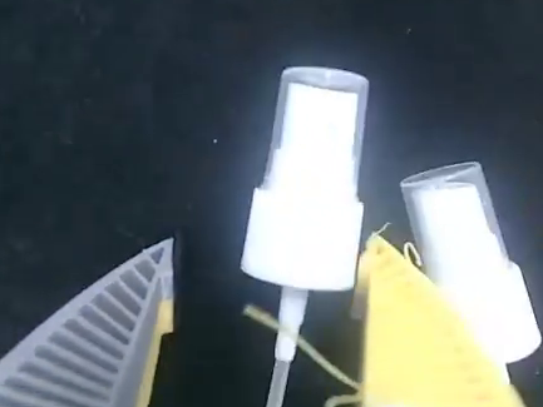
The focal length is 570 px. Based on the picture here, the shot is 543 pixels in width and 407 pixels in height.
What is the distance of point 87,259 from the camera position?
11.6 cm

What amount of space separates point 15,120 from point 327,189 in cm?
6.1

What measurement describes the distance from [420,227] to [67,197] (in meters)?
0.080

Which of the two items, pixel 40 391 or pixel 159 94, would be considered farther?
pixel 159 94

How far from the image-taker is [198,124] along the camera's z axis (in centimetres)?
11.8

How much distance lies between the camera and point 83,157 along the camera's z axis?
4.38 inches

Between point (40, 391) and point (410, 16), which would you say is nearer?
point (40, 391)

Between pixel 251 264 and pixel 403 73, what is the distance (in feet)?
0.197

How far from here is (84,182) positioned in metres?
0.112

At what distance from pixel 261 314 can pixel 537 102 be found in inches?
3.54

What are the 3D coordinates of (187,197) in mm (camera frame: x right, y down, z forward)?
(-18, -1, 121)

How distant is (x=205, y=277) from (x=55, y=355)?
1.60 inches

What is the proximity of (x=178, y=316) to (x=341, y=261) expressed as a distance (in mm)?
39

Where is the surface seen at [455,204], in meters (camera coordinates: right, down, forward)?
(0.042, 0.000, 0.133)

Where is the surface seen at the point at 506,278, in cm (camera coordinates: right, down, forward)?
(5.2, 1.7, 13.3)

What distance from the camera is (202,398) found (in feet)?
0.432

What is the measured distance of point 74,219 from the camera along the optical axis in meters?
0.113

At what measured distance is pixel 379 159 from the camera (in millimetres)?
137

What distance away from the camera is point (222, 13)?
11.6 centimetres

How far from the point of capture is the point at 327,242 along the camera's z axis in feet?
0.361

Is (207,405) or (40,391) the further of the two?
(207,405)
